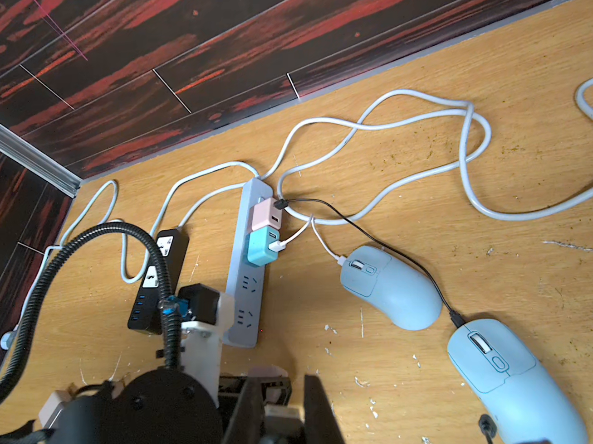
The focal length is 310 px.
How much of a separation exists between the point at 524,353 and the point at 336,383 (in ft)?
0.564

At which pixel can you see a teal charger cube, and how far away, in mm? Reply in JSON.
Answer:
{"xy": [261, 247], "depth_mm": 380}

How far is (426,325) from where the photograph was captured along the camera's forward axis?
0.324m

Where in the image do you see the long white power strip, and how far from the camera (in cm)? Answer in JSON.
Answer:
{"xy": [242, 292], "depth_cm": 38.7}

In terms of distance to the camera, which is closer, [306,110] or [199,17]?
[199,17]

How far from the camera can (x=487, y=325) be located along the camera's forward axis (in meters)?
0.292

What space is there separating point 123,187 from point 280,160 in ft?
1.345

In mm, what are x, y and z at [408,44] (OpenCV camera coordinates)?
(185, -279, 530)

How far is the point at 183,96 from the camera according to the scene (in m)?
0.593

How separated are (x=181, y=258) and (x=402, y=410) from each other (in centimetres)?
37.1

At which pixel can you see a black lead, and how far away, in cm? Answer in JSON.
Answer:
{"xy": [456, 317], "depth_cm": 32.1}

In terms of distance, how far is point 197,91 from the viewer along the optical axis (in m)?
0.584

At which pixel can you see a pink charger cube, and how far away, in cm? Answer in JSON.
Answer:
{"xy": [267, 213], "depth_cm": 40.2}

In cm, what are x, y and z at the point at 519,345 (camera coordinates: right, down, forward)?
(18.6, 9.8, 27.3)

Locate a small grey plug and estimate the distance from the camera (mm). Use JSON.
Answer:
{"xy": [283, 416], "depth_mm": 80}

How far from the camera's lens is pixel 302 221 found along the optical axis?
45.0cm

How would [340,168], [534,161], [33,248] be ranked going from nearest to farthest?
[534,161] → [340,168] → [33,248]

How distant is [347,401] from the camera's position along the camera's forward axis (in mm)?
325

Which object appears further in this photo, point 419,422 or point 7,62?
point 7,62

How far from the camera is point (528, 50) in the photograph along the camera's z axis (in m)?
0.441

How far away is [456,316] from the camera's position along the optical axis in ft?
1.052

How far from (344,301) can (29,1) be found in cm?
63.0
